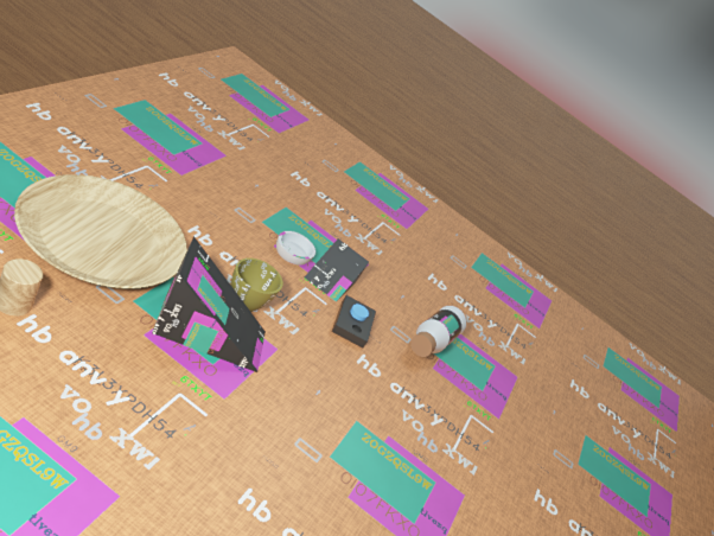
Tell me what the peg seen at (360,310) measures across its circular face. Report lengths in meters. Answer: Approximately 0.02 metres.
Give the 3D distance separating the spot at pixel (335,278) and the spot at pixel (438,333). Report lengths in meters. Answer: Approximately 0.15 metres.
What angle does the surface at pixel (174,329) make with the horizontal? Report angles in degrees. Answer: Approximately 90°.
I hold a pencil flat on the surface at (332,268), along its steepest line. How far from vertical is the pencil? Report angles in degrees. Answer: Approximately 58°.
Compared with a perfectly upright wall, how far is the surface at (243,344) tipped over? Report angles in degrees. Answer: Approximately 53°.
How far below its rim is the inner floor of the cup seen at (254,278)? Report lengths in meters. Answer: Approximately 0.04 metres.
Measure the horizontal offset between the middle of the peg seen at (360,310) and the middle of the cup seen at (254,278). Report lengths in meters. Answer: Approximately 0.15 metres.
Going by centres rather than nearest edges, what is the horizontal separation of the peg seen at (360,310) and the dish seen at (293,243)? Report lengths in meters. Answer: Approximately 0.13 metres.
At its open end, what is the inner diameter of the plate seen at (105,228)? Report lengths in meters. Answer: Approximately 0.18 metres.
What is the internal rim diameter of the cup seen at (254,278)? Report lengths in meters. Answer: Approximately 0.05 metres.
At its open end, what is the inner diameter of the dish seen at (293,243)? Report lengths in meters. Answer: Approximately 0.05 metres.
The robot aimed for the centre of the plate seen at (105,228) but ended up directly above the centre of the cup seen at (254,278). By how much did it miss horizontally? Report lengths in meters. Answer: Approximately 0.17 metres.
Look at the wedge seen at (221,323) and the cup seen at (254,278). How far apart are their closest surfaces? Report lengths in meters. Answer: Approximately 0.01 metres.
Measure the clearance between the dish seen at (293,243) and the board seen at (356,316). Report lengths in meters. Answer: Approximately 0.07 metres.
